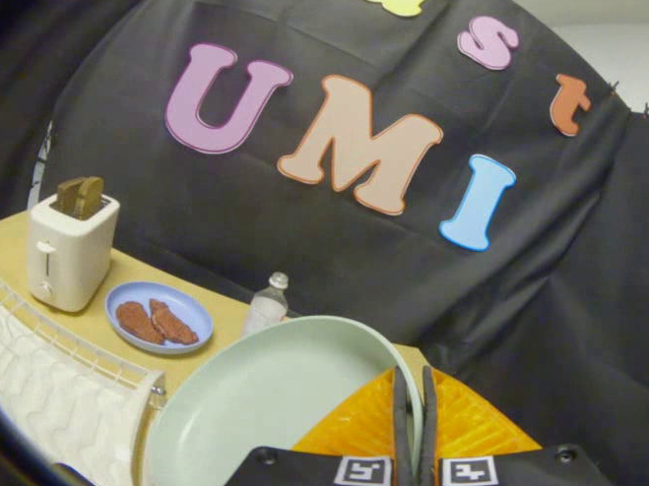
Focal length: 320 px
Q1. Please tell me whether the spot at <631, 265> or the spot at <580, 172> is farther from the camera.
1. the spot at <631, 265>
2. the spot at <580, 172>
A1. 2

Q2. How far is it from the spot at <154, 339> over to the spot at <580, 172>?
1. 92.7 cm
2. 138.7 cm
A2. 2

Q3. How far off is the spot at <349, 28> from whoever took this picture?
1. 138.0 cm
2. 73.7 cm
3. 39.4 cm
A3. 2

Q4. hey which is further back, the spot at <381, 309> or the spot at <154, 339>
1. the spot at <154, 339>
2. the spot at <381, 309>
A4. 2

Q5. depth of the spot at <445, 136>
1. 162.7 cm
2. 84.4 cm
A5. 2

